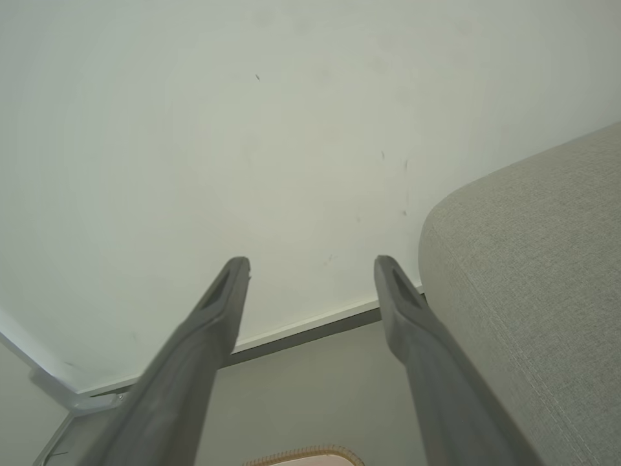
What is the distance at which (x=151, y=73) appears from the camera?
1.730 ft

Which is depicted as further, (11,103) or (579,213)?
(11,103)

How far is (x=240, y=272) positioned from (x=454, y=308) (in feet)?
1.025

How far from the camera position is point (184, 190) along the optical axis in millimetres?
625

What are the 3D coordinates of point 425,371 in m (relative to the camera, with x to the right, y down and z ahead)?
(0.026, 0.031, 0.070)

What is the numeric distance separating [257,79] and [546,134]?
1.655ft

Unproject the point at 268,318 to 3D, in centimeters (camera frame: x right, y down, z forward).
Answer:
(-10.1, 20.7, 77.0)

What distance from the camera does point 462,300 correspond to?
12.88 inches

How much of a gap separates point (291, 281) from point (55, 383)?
73.8 cm

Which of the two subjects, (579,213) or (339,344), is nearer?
(579,213)

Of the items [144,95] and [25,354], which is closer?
[144,95]

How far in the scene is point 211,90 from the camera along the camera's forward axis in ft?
1.754

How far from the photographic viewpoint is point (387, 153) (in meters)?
0.563

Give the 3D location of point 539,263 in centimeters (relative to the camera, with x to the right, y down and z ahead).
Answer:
(20.4, 2.7, 27.0)

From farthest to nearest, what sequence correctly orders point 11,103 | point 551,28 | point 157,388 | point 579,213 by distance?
point 11,103, point 551,28, point 579,213, point 157,388

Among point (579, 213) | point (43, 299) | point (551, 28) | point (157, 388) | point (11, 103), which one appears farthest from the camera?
point (43, 299)

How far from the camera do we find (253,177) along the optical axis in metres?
0.602

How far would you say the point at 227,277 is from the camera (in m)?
0.097

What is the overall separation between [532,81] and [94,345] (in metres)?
1.157

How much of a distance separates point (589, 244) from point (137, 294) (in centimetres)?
83.5

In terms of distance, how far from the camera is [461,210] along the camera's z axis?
0.401m

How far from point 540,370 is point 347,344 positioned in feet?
1.804

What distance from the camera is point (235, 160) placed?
58.9 centimetres
